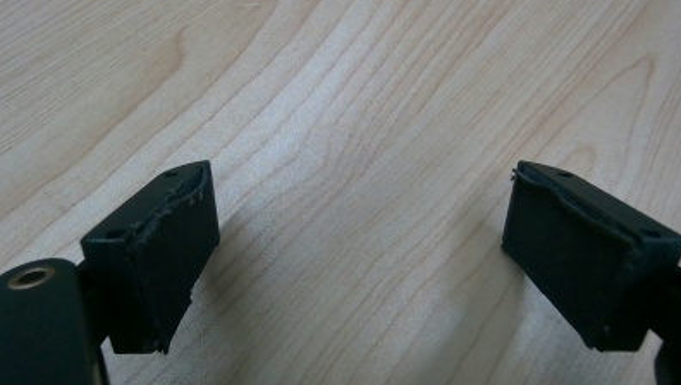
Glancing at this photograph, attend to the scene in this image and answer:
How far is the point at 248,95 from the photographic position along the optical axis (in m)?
0.119

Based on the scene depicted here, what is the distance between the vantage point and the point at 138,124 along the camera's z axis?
11.3 centimetres

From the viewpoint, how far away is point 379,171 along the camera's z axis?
109 millimetres

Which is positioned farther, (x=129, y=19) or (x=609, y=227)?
(x=129, y=19)

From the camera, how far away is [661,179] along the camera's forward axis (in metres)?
0.110

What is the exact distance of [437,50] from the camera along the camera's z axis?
12.9cm

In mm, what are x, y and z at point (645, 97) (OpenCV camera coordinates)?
(100, -31, 122)

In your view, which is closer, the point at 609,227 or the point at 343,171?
the point at 609,227

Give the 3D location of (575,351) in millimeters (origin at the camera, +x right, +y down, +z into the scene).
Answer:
(57, 38, 90)

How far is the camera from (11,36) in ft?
0.419

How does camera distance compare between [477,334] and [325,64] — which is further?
[325,64]

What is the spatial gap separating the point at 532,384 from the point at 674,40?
13.2cm

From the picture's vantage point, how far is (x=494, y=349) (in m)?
0.089

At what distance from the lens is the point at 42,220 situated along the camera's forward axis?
0.100m

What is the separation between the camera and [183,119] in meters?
0.115

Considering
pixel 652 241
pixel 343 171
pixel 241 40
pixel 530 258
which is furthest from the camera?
pixel 241 40

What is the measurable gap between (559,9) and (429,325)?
12.7cm

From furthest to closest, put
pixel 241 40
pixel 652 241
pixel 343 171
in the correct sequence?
1. pixel 241 40
2. pixel 343 171
3. pixel 652 241

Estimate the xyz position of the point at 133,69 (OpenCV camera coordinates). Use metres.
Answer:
(-0.069, -0.041, 0.123)

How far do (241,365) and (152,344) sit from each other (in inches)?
1.05

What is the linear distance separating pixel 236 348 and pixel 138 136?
2.73 inches

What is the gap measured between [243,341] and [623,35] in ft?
0.530

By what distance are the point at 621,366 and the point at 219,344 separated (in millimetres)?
96
